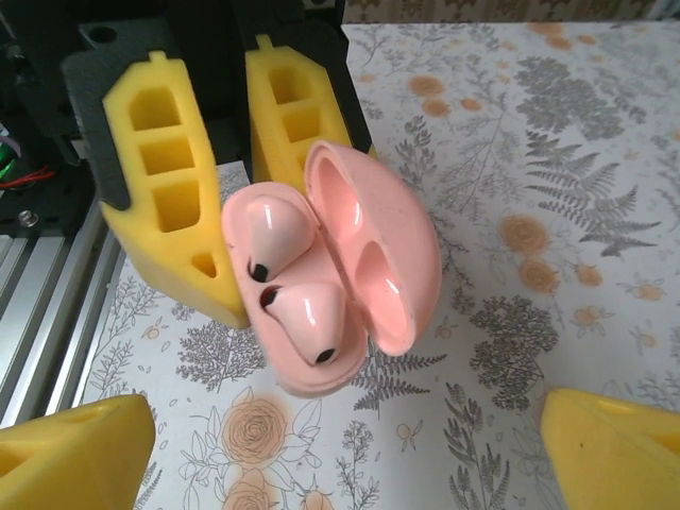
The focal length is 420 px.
Find the depth of the lid at (388, 239).
0.08 m.

Using depth, how far is the lid at (388, 239) from the spot at pixel (574, 218)?
Best guess: 0.33 m.

Could you estimate how far the spot at pixel (312, 235) is from the camera?
Estimated at 0.09 m.

The charging case at (303, 367) to the spot at pixel (367, 40), how far?
The distance is about 0.53 m.

how far away is the charging case at (303, 367) from the camera in this shot
It's 0.08 m away.

I'd like to know which is nearer the camera: the spot at pixel (82, 220) or the spot at pixel (542, 74).
The nearer one is the spot at pixel (82, 220).

what is distance of the spot at pixel (574, 218) to the camera
It's 0.35 m away.

Would you say the spot at pixel (598, 235) lies more than 0.1 m from where the camera is? Answer yes or no.
yes

